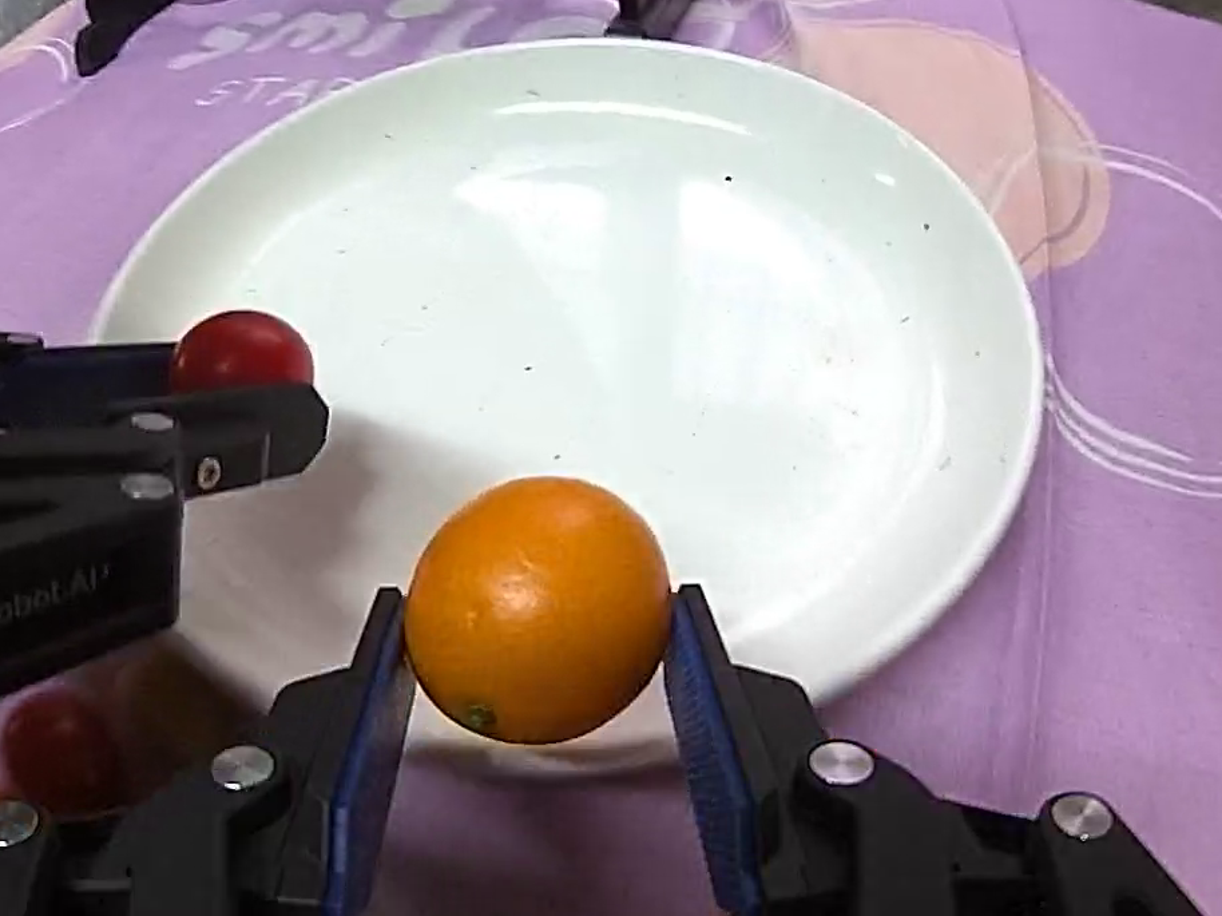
In a depth visualization where nearer surfaces are drawn brighter, which would appear brighter, the small red tomato located at (239, 347) or the small orange located at (538, 594)?
A. the small orange
B. the small red tomato
Answer:
A.
If the small red tomato located at (239, 347) were shoved sideways into the small orange located at (538, 594), which side of the small red tomato located at (239, 347) would take the hit, right or left, as the camera sees it?
A. left
B. right
Answer:
B.
Always grabbing the rightmost remaining item in view, which of the small red tomato located at (239, 347) or the small orange located at (538, 594) gets picked second?
A. the small orange
B. the small red tomato
Answer:
B.
With view-space z negative in front of the camera, would the small red tomato located at (239, 347) or the small orange located at (538, 594) have a z of smaller magnitude? Pick the small orange located at (538, 594) or the small red tomato located at (239, 347).
A. the small red tomato
B. the small orange
Answer:
B.
